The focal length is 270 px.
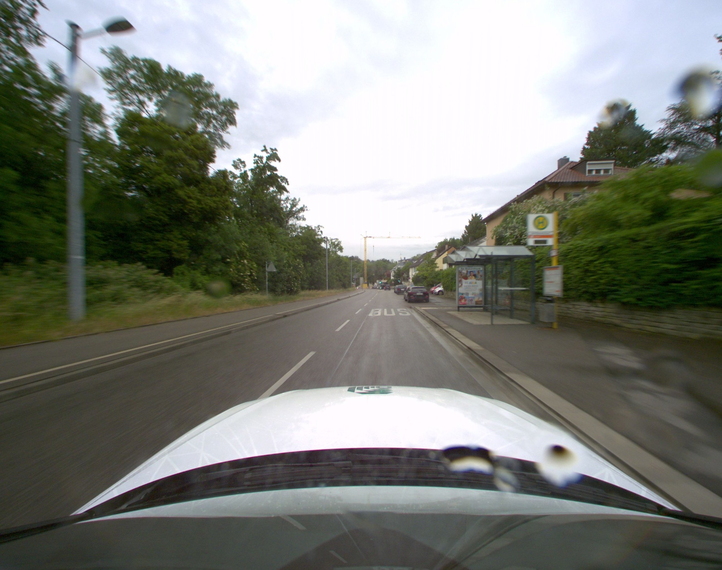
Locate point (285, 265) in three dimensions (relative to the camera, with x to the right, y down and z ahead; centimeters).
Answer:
(-838, -183, 2800)

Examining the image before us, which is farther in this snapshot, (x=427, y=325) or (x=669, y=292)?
(x=427, y=325)

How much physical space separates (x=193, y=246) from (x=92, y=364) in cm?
1486

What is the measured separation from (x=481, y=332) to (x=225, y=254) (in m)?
16.4

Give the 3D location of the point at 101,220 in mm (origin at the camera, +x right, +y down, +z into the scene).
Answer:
(-15788, -3708, 16102)

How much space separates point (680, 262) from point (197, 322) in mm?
14096

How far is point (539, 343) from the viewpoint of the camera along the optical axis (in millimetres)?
5947

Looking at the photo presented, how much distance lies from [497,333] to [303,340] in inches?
209

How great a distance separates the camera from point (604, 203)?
925cm

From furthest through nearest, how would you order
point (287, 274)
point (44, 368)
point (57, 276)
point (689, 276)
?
point (287, 274) → point (57, 276) → point (689, 276) → point (44, 368)

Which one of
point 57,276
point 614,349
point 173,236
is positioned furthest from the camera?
point 173,236

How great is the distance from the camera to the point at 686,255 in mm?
5963

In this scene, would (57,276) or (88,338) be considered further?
(57,276)

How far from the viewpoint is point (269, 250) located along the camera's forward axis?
26.1 meters

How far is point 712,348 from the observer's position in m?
5.32

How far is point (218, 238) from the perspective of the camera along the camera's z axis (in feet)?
56.8

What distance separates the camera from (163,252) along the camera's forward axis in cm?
1531

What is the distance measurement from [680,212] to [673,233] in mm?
2184

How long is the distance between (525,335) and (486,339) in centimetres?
130

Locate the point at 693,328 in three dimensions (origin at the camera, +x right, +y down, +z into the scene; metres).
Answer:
(7.40, 1.01, 6.10)

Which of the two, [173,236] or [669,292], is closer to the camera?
[669,292]

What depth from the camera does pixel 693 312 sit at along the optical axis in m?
6.13

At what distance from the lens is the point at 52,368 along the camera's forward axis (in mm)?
4313
